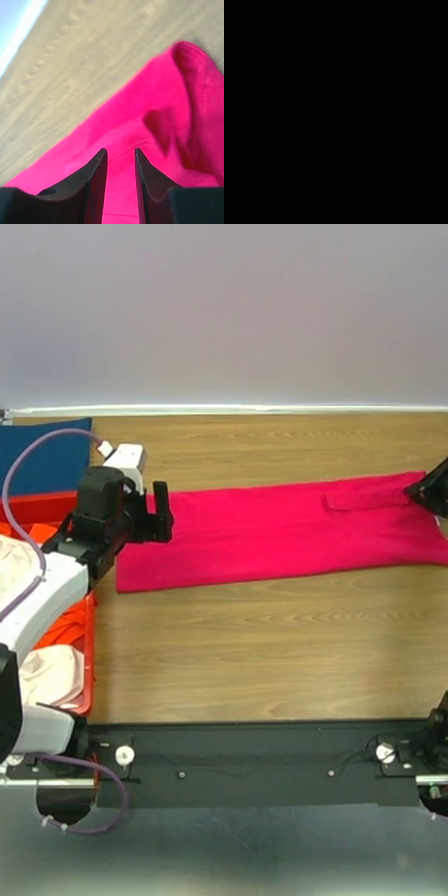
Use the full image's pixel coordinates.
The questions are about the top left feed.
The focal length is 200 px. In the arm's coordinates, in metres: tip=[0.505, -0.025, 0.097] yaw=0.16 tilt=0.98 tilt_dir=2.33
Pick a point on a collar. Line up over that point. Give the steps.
Collar: pixel (215, 104)
Where the gripper would land: (162, 140)
Error right in the image: about 0.045 m
Error up in the image: about 0.034 m
Image right, in the arm's axes = (cos(yaw), sin(yaw)) = (cos(0.16), sin(0.16)) = (0.987, 0.159)
Image up, in the arm's axes = (-sin(yaw), cos(yaw)) = (-0.159, 0.987)
Move = error right * image right + error up * image up = 0.045 * (0.987, 0.159) + 0.034 * (-0.159, 0.987) = (0.039, 0.041) m
New position = tip + move = (0.505, -0.025) + (0.039, 0.041) = (0.544, 0.016) m
Length of the move = sqrt(0.039^2 + 0.041^2) = 0.057 m
Lined up to begin with (within 0.02 m)? 0.057 >= 0.02, so no
